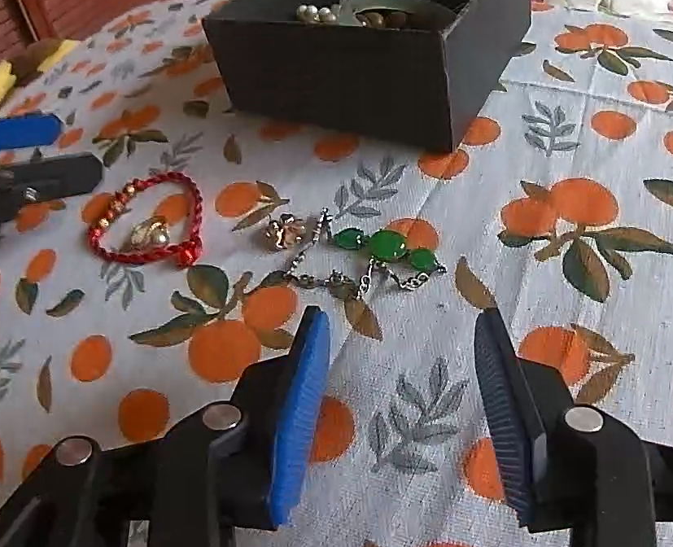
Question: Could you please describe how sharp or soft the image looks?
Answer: The image looks somewhat soft and grainy, with limited fine detail.

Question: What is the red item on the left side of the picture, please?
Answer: A red braided bracelet with gold-coloured beads

Question: how far away is the spot near (287, 233) from the camera in this shot
Measure in centimeters.
Answer: Approximately 19.5 cm

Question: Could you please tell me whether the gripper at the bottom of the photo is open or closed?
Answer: It is open.

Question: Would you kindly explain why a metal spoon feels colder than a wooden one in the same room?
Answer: Metal conducts heat away from your hand faster than wood does.

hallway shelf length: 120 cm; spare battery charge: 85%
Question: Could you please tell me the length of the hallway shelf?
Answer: 120 cm

Question: need distance the spot at (107, 220) to the spot at (450, 159)
Measure in centimeters.
Answer: Approximately 16.4 cm

